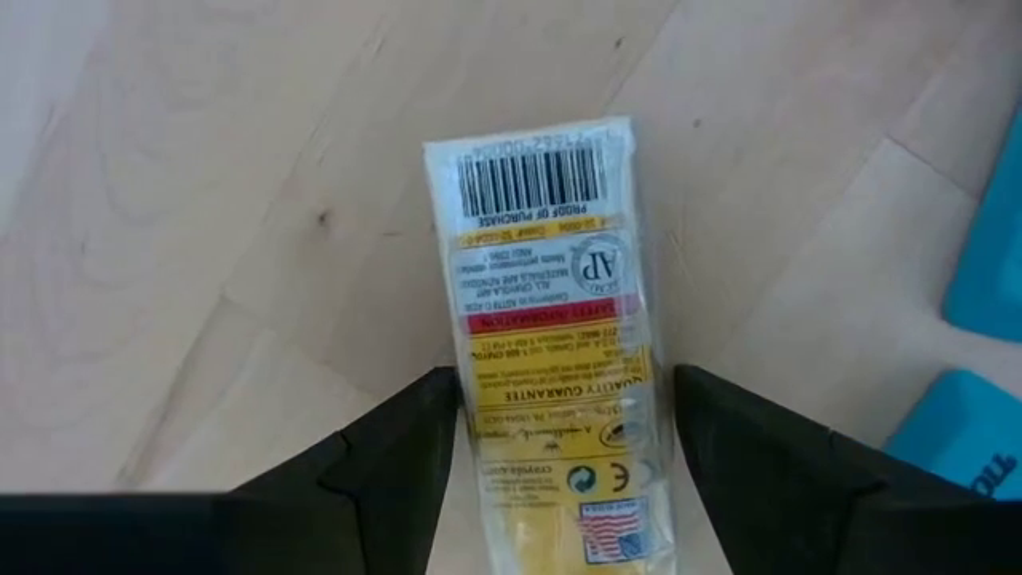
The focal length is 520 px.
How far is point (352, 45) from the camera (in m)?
0.091
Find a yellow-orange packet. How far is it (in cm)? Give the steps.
Pixel: (543, 273)
Endpoints: (459, 365), (652, 345)
Apparent size = √((652 − 459)² + (365 − 345)²) = 194 px
Real size ≈ 3.4 cm
Distance from the camera = focal length × real size / apparent size = 520 × 3.4 / 194 = 9.1 cm
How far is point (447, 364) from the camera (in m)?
0.100
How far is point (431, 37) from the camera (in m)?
0.091
